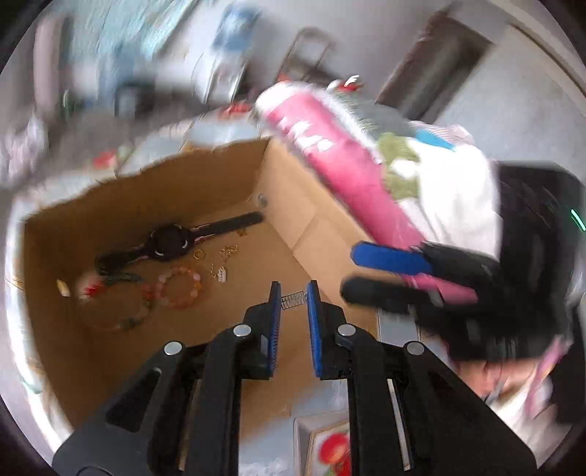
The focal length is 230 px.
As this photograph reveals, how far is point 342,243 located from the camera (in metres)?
0.245

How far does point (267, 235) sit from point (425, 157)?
1.393 ft

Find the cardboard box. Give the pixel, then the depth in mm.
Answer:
[293,190], 274 mm

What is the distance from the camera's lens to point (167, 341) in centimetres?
18.7

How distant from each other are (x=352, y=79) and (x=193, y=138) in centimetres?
79.4

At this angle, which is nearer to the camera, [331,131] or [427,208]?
[427,208]

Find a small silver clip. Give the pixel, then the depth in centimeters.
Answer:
(293, 300), 28.0 centimeters

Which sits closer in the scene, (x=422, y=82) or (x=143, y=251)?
(x=143, y=251)

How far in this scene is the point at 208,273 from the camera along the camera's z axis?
251 mm

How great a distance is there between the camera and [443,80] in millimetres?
2081

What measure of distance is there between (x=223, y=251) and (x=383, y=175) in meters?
0.393

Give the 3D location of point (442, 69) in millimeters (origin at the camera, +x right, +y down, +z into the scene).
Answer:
(1987, -2190, 1899)

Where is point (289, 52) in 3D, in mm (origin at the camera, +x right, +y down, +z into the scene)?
(-40, -1504, 1438)

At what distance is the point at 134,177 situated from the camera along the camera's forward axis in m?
0.167

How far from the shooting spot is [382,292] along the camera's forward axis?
0.116 m

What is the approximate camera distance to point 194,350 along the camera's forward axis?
72mm

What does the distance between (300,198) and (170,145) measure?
28.3cm

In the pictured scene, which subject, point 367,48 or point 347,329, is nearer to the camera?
point 347,329

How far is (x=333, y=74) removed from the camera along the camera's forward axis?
1.762 meters
